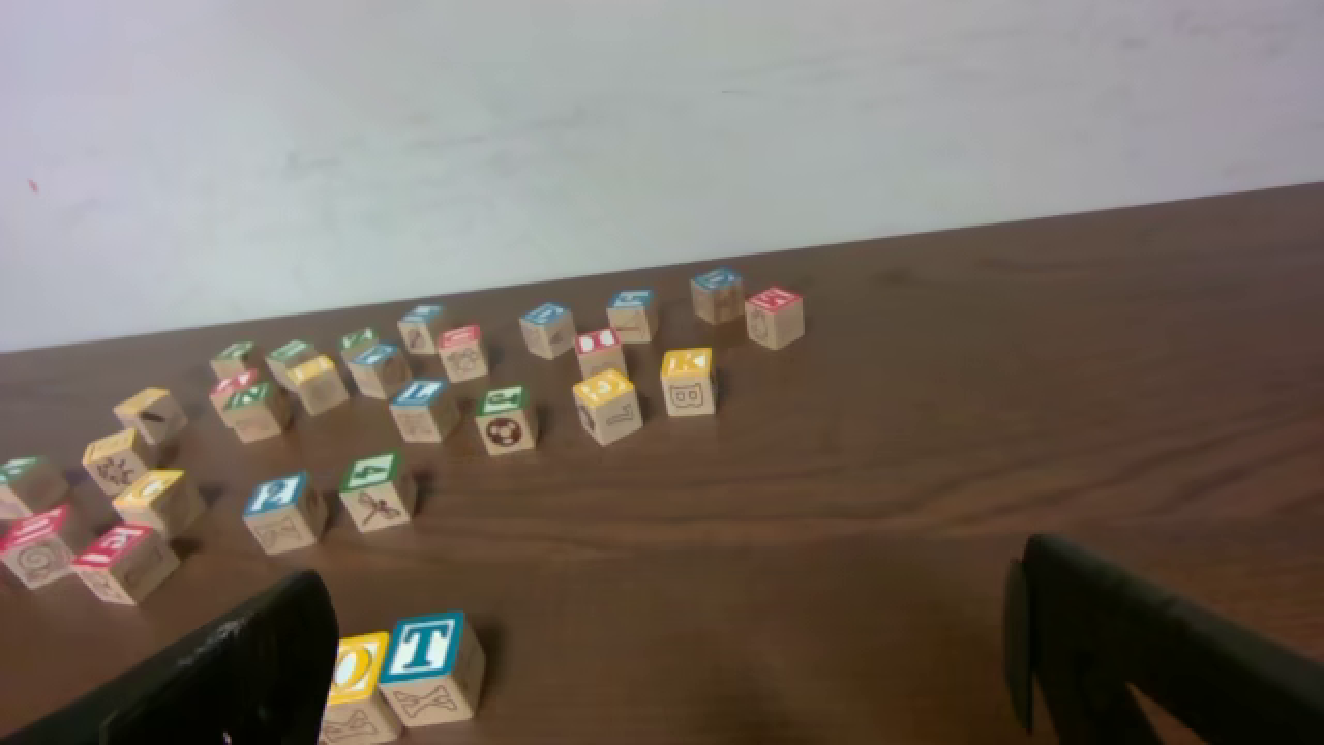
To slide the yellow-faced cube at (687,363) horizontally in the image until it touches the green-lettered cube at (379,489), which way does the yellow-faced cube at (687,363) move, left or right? Left.
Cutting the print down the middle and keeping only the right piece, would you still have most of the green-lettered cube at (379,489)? No.
